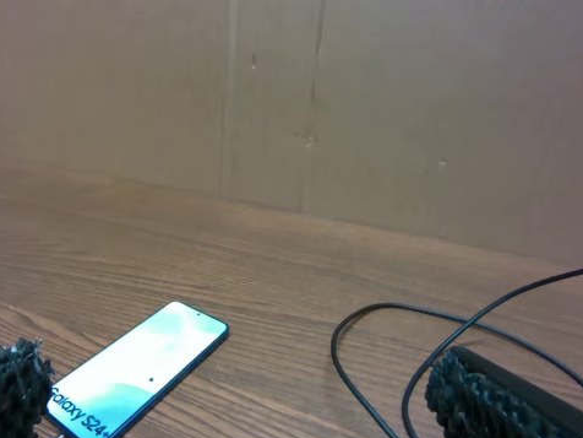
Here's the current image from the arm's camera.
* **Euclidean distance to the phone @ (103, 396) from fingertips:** 25.7 centimeters
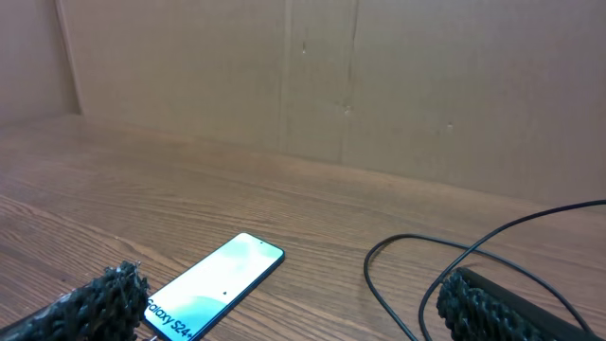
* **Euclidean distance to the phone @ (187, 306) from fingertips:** 25.7 centimeters
